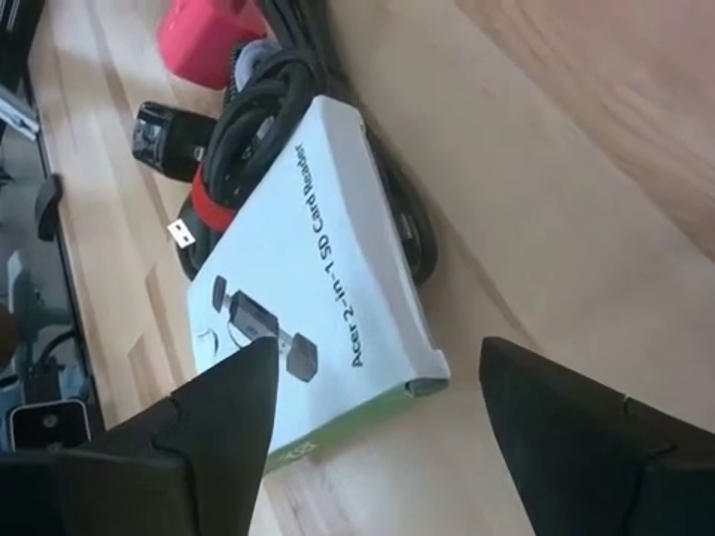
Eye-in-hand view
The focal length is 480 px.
Question: What's the range from the camera to the spot at pixel (253, 271), in meters? Leave out the unit.
Answer: 0.150

Question: what is distance of the spot at pixel (36, 182) to the camera
Use meters. Leave out the unit.
Answer: 0.447

Question: Can you estimate how far the spot at pixel (36, 182) is from the white printed box near (303, 298), in meters? Leave out the unit.
Answer: 0.443

Question: Is the white printed box near (303, 298) nearer the camera than the spot at pixel (396, 493), or is it the reverse?
Answer: white printed box near (303, 298)

Question: How far does the camera sit from the spot at pixel (690, 23), in meters? Leave out the unit.
Answer: 0.113

Question: For my depth test, please say which of the spot at pixel (386, 487) and the spot at pixel (194, 483) is the farther object.
Answer: spot at pixel (386, 487)

Question: the depth at the spot at pixel (273, 219), in meters? Leave out the unit.
Answer: 0.142

